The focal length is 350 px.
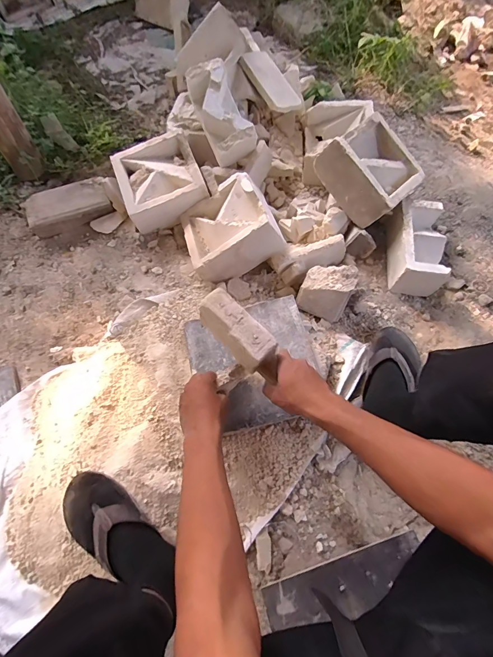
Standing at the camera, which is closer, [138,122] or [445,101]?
[138,122]

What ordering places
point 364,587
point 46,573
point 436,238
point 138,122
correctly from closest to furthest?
point 364,587 < point 46,573 < point 436,238 < point 138,122

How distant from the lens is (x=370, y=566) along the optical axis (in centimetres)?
50.6

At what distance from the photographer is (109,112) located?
44.27 inches

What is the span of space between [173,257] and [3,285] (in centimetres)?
43.1

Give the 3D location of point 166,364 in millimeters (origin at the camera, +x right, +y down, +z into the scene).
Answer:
(-160, 73, 700)

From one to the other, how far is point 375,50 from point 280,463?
1.32 meters

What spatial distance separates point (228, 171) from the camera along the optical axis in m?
0.90

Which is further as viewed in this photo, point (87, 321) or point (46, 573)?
point (87, 321)

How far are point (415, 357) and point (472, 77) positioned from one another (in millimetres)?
1499

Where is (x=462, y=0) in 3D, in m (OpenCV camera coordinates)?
(0.996, -1.512, 1.607)

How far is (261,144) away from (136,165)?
1.060 feet

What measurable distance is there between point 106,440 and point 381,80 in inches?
51.84

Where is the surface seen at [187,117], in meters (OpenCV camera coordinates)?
(-0.155, -0.558, 0.920)

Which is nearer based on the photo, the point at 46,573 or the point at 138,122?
the point at 46,573

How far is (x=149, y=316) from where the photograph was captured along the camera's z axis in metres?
0.78

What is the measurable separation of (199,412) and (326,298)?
390 millimetres

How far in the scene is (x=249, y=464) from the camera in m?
0.65

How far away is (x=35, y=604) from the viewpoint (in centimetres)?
57.7

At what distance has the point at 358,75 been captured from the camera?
1.14 metres

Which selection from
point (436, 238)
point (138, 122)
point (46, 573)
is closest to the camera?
point (46, 573)

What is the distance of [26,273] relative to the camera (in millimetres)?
879

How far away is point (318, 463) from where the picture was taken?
678 millimetres
